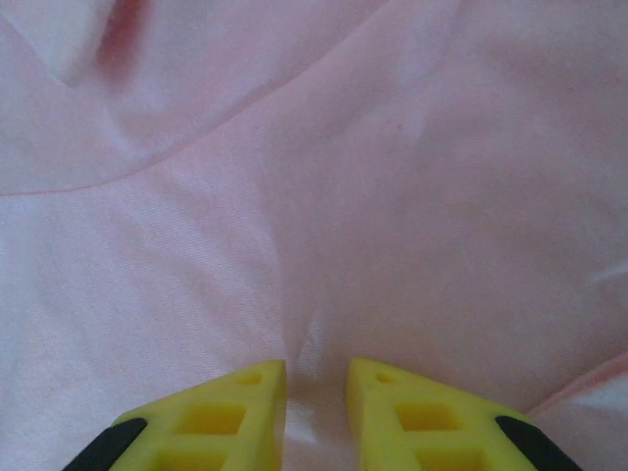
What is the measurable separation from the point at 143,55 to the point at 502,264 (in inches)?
4.00

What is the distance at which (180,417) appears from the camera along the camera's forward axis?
66 millimetres

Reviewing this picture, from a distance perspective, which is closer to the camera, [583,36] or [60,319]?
[583,36]

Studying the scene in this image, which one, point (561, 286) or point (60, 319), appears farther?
point (60, 319)

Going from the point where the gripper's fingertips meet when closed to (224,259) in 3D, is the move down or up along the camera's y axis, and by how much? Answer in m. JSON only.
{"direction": "up", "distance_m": 0.028}

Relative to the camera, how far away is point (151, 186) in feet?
0.343

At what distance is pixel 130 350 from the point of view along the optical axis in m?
0.114

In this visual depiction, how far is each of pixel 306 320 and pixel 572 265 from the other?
5.9cm

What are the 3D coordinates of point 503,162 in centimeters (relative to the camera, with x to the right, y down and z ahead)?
(3.7, -1.4, 7.7)

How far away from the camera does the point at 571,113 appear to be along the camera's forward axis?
2.83 inches

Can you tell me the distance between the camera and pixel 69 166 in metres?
0.113

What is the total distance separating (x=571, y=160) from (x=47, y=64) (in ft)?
0.451

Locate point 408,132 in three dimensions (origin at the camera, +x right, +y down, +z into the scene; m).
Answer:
(0.019, -0.021, 0.082)

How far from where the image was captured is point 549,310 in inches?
3.04

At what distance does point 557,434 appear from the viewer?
8.0 cm

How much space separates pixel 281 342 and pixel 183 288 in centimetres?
3.1

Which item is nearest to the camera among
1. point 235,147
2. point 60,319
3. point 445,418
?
point 445,418

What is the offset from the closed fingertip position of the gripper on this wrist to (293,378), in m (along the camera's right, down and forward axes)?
(-0.007, 0.002, 0.005)

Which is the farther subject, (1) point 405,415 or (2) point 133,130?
(2) point 133,130

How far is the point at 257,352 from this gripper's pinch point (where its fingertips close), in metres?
0.018

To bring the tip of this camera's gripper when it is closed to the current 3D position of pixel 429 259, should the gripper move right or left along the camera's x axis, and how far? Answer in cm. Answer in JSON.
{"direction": "right", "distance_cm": 2.4}

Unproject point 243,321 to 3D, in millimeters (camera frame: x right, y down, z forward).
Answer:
(-19, 23, 100)

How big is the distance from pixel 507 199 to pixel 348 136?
0.036 meters

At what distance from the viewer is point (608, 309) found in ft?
0.242

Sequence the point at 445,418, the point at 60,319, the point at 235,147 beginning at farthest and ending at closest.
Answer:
the point at 60,319 → the point at 235,147 → the point at 445,418

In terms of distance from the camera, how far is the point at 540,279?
77mm

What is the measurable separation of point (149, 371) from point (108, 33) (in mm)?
96
